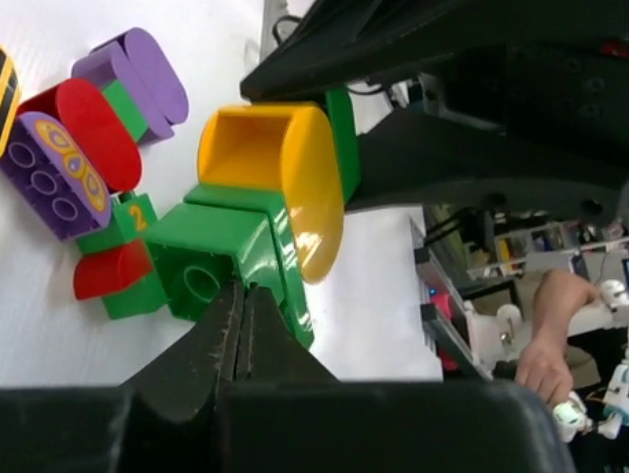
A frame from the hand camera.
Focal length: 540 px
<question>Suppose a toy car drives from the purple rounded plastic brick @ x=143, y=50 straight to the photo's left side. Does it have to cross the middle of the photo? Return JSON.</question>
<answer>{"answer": "no"}</answer>
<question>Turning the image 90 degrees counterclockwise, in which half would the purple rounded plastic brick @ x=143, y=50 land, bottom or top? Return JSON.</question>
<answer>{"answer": "bottom"}</answer>
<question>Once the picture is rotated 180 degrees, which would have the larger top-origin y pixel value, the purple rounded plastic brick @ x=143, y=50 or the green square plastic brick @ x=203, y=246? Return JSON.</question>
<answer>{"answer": "the purple rounded plastic brick"}</answer>
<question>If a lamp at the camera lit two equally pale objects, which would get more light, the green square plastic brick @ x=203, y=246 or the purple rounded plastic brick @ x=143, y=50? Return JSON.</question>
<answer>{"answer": "the green square plastic brick"}</answer>
